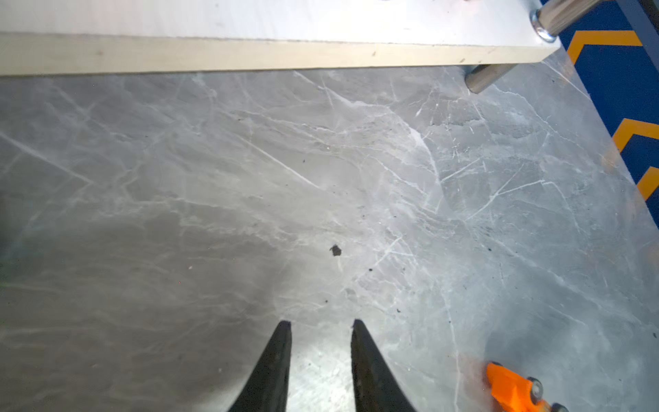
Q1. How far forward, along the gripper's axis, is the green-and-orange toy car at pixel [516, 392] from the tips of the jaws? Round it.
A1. 2 cm.

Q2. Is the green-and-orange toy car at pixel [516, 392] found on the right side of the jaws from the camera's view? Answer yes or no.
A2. Yes.

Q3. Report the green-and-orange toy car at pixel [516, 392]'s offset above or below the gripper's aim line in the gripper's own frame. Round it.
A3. Down by 9 cm.

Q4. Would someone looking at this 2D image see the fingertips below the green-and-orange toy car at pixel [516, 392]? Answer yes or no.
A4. No.

